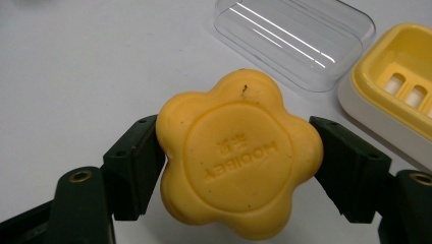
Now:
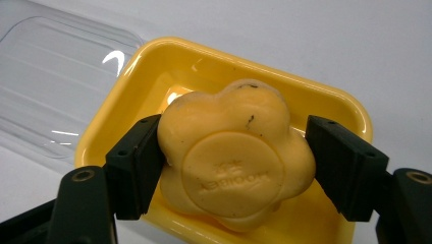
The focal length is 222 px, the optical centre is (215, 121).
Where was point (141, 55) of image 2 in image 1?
[399, 28]
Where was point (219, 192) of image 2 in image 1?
moved
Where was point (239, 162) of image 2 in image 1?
moved
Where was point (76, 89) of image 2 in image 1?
[302, 44]
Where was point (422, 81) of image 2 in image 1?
out of view
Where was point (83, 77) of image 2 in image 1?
[306, 38]
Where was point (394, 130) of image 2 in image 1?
out of view
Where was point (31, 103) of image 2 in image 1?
[267, 40]
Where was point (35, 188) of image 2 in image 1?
hidden
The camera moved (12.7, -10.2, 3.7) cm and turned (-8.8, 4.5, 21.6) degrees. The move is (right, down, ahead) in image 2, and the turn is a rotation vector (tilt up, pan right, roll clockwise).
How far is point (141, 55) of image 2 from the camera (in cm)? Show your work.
Same point in image 1: (399, 28)
Lens distortion: small
Without the rotation = (399, 28) rotated by (8.8, -4.5, -21.6) degrees = (334, -71)
Parallax in x = 334 - 141 = 193 px
Pixels from centre = 334 - 215 = 119 px
Depth = (focal length * move right - pixels from centre * move ahead) / parallax = (222 * 12.7 - 119 * 3.7) / 193 = (2819.4 - 440.3) / 193 = 2379.1 / 193 = 12.3 cm
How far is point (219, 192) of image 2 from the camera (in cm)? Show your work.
Same point in image 1: it moved, so can't triangulate
Depth ≈ 7.5 cm
